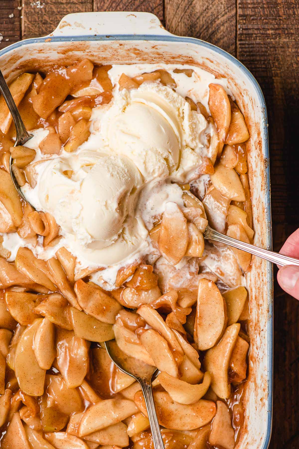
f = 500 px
The real-world distance between the apple slice at (179,411) and the vanilla ice cream scoop at (90,194) is approximately 16.6 cm.
From the viewpoint of this photo, the baking dish handle at (109,24) is 35.9 cm away.
Taking depth into account, the surface at (123,91) and the baking dish handle at (109,24) are 4.7 cm apart.
The camera's distance to the apple slice at (179,411) comes out to 35.8 cm.
